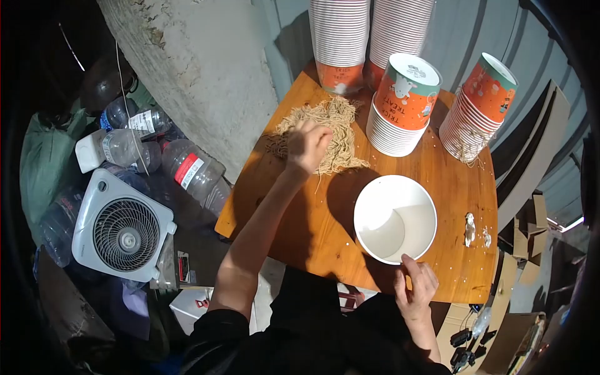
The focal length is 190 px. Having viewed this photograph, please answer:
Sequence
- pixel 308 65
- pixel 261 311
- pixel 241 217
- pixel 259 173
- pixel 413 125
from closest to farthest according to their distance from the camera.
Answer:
pixel 413 125 < pixel 241 217 < pixel 259 173 < pixel 308 65 < pixel 261 311

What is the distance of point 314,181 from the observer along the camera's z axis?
1.633 ft

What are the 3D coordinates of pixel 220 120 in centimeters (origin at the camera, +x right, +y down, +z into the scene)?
(-33.6, -24.8, 70.7)

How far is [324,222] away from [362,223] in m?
0.089

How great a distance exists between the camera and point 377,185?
1.158 feet

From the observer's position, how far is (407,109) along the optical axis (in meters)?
0.354

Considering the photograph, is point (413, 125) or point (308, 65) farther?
point (308, 65)

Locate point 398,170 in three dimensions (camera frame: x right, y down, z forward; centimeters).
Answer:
(26.5, -3.1, 48.9)

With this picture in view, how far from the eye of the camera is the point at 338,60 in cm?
48.5

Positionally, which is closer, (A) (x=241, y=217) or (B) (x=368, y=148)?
(A) (x=241, y=217)

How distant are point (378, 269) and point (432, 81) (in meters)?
0.429

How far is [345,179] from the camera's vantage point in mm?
492

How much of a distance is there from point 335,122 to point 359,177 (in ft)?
0.511

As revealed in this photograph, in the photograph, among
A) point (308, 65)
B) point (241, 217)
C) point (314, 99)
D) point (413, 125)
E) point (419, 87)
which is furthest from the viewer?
point (308, 65)

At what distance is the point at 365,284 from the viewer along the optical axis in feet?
1.221

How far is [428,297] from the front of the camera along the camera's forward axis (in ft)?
0.729

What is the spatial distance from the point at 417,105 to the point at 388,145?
0.163 meters

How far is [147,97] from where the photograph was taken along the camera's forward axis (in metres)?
0.778

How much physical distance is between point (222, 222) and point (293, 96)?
48.8 cm

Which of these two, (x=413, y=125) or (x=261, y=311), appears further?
(x=261, y=311)

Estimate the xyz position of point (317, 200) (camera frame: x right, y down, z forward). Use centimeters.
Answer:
(3.6, 4.8, 47.2)

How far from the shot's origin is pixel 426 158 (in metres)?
0.495

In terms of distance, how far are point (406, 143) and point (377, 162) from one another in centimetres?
10.1
